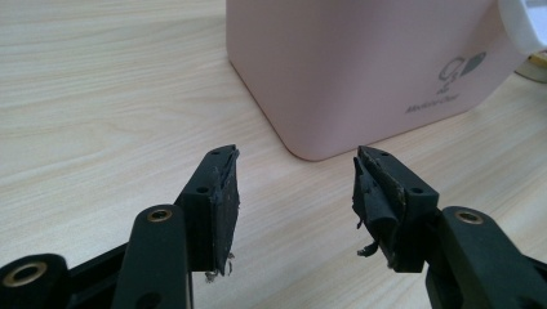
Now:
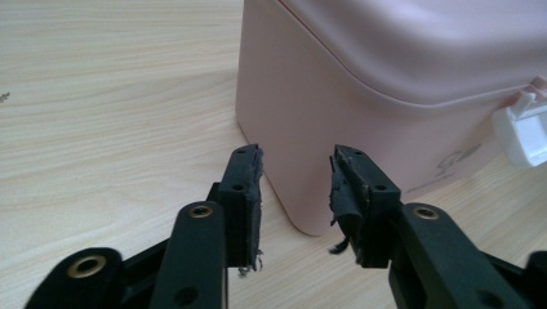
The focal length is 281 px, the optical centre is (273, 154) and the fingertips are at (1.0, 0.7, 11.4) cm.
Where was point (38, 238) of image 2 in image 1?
[23, 164]
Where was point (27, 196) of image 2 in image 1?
[10, 127]
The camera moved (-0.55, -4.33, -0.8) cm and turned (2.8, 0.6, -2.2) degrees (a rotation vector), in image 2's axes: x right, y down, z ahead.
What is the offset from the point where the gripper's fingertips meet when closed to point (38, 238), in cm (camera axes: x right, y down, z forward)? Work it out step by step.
In image 1: (23, 164)
Lens distortion: small
With the camera's turn undone = (23, 164) rotated by (-2.8, -0.6, 2.2) degrees = (17, 168)
Parallax in y = 168 - 238 = -70 px
Pixels from centre = 168 - 154 = 14 px
Depth = (focal length · move down - pixels from centre · move ahead) / parallax = (281 · (-4.33) - 14 · (-0.8)) / (-70) = (-1216.73 - (-11.2)) / (-70) = -1205.53 / (-70) = 17.2 cm
Right of the camera ≈ -14.6 cm
Down from the camera ≈ 5.3 cm
From the fingertips = (right, down, depth) - fingertips = (-14.6, 5.3, 17.2) - (1.0, 0.7, 11.4) = (-15.6, 4.6, 5.8) cm
Is that point where the fingertips would close? no
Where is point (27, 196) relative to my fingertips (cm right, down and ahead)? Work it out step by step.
In image 1: (10, 127)
Lens distortion: small
With the camera's turn undone = (10, 127) rotated by (-2.8, -0.6, 2.2) degrees = (7, 130)
Parallax in y = 130 - 196 = -66 px
Pixels from centre = 130 - 154 = -24 px
Depth = (focal length · move down - pixels from centre · move ahead) / parallax = (281 · (-4.33) - (-24) · (-0.8)) / (-66) = (-1216.73 - 19.2) / (-66) = -1235.93 / (-66) = 18.7 cm
Right of the camera = (x - centre x) · depth / focal length = (27 - 273) · 18.7 / 281 = -16.4 cm
Down from the camera = (y - centre y) · depth / focal length = (196 - 154) · 18.7 / 281 = 2.8 cm
From the fingertips = (right, down, depth) - fingertips = (-16.4, 2.8, 18.7) - (1.0, 0.7, 11.4) = (-17.4, 2.1, 7.3) cm
Is that point where the fingertips would close? no
